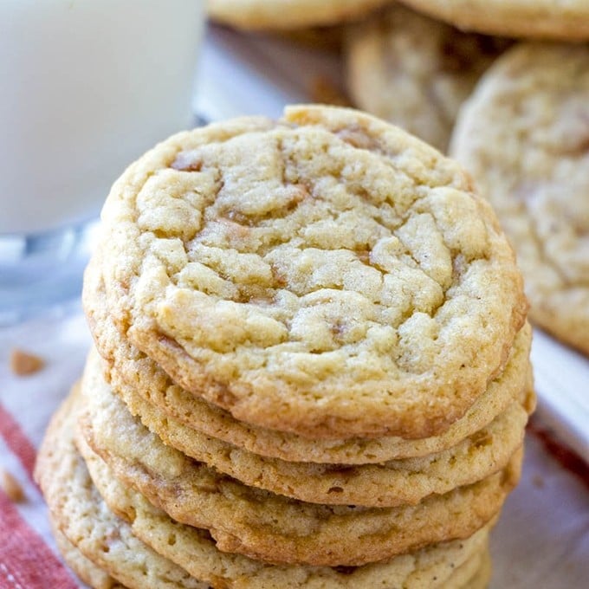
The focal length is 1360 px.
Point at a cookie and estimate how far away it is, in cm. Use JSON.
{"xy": [332, 476], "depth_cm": 22.8}
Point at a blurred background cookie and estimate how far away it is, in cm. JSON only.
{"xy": [416, 70], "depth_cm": 36.6}
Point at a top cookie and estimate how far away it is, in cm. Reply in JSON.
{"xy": [314, 275], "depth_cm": 23.7}
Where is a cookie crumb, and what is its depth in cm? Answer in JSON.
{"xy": [25, 362], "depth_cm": 31.2}
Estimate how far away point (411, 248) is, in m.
0.246
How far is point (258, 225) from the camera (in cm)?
24.5
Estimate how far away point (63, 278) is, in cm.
34.4
